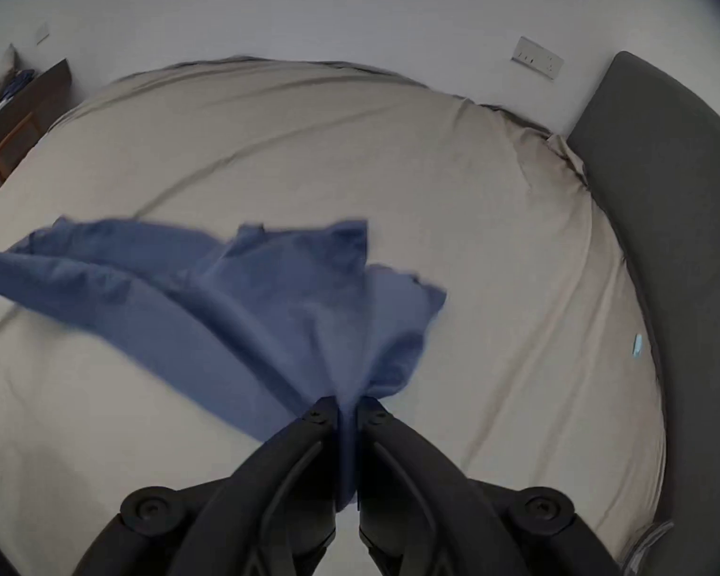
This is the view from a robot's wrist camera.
> What is the depth value of pixel (457, 449), in metres? Reply in plain English.
From the look of it, pixel (457, 449) is 0.229m from the camera.
> From where the camera sits, does pixel (475, 468) lie nearer than pixel (532, 324)? True or false?
True
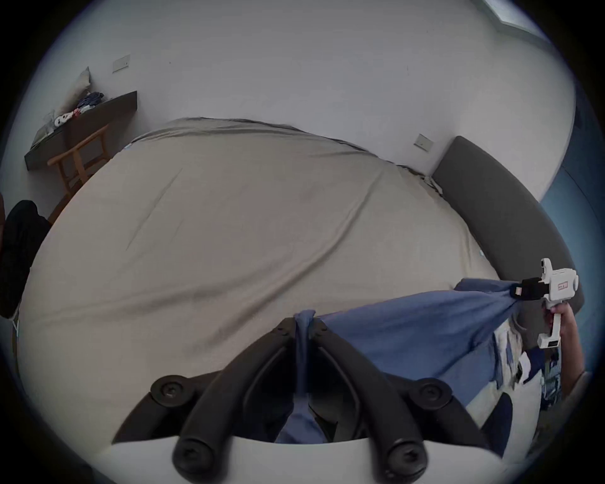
> What is the depth value of pixel (361, 136), in metres? Reply in plain English.
From the look of it, pixel (361, 136) is 0.992m from the camera.
> From where the camera sits, does pixel (205, 367) lie nearer than pixel (232, 107)? True or false?
True
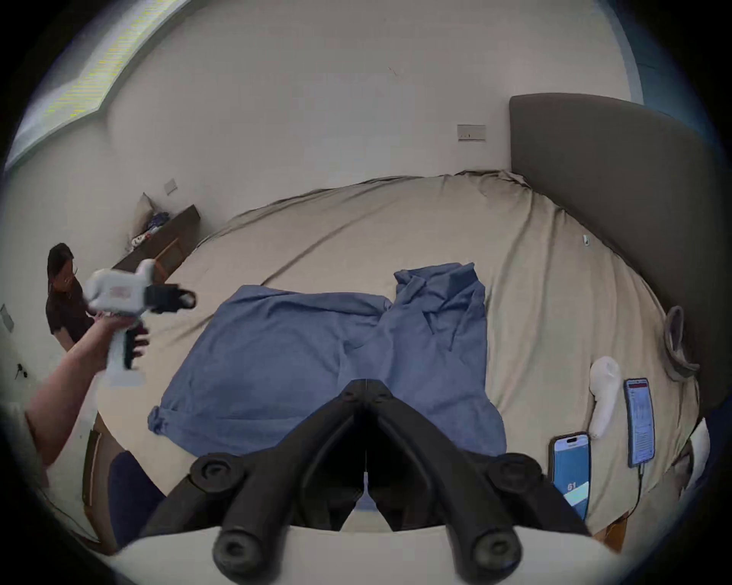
> What is the depth value of pixel (241, 366), in metres? Reply in plain English.
From the look of it, pixel (241, 366) is 0.366m from the camera.
> From where the camera sits, does pixel (355, 282) lie nearer than pixel (284, 114)? True or false?
True
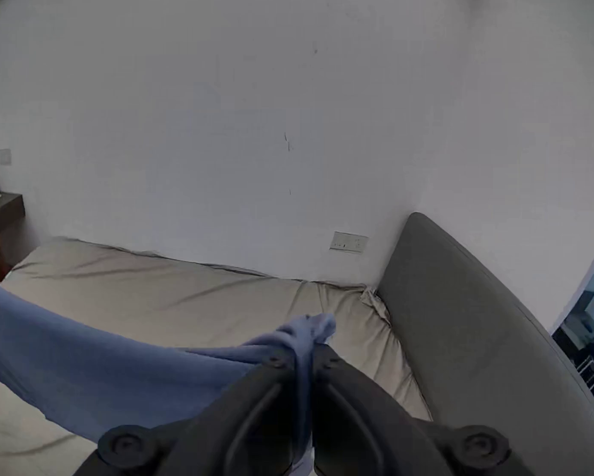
> What is the depth value of pixel (226, 264), in metres? Reply in plain English.
From the look of it, pixel (226, 264) is 1.174m from the camera.
> From where the camera sits, does pixel (294, 235) lie nearer than pixel (458, 214)? True or false?
False
